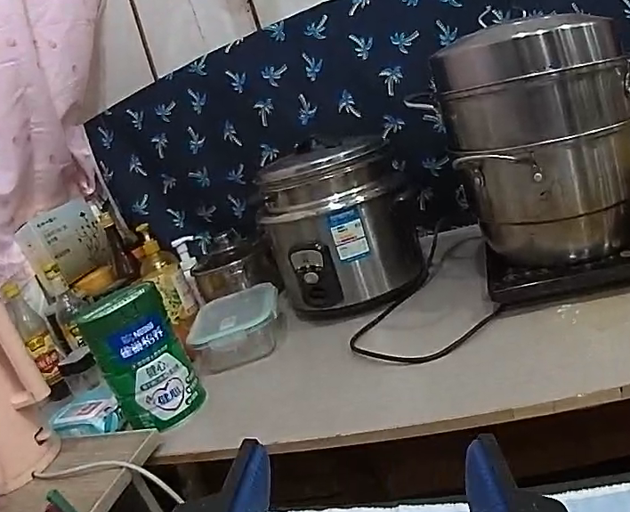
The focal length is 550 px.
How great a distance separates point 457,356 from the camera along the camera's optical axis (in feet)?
2.152

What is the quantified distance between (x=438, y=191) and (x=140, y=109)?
681 millimetres

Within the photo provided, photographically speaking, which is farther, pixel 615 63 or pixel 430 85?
pixel 430 85

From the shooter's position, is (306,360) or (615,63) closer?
(615,63)

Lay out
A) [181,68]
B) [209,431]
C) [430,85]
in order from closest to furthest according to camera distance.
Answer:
[209,431], [430,85], [181,68]

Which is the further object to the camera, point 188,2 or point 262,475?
point 188,2

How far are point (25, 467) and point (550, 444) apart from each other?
706 millimetres

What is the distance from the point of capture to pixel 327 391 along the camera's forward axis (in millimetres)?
685

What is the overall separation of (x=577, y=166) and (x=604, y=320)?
19.4 centimetres

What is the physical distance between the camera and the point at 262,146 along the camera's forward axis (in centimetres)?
114.1

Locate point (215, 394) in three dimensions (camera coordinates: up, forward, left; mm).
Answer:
(-199, 785, 148)

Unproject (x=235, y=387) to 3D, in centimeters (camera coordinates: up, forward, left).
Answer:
(-18.9, 78.3, 11.8)

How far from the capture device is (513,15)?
90.7cm

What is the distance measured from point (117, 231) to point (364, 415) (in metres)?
0.743

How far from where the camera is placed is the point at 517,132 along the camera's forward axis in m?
0.646

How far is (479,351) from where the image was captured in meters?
0.649

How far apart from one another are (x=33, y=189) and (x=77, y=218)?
0.447 feet

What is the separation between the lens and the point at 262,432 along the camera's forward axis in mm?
640

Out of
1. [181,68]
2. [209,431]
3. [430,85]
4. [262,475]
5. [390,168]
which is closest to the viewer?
[262,475]

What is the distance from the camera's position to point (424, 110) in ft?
3.350

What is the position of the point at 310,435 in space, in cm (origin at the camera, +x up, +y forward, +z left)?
(-20.1, 59.8, 0.6)

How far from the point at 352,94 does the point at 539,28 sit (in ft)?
1.612

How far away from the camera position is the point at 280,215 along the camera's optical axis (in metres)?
0.868
